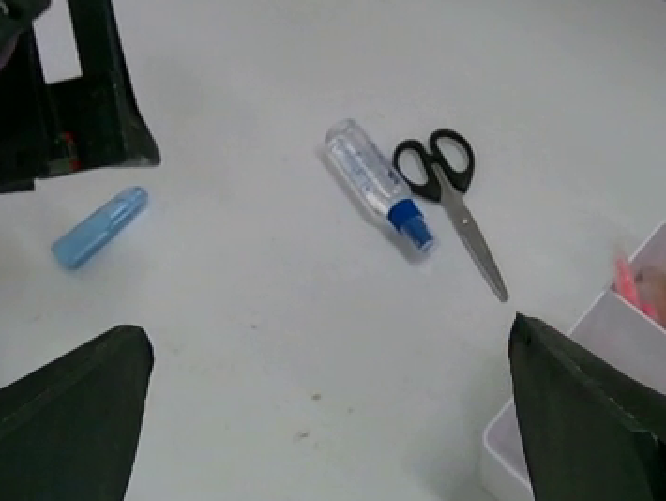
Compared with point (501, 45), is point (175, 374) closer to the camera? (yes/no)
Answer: yes
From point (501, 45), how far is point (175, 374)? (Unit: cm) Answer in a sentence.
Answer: The real-world distance between point (501, 45) and point (175, 374) is approximately 39.9 cm.
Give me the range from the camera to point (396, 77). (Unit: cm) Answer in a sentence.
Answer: Point (396, 77) has a depth from the camera of 64.7 cm.
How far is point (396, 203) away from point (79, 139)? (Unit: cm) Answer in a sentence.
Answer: As the crow flies, point (396, 203) to point (79, 139) is 23.2 cm.
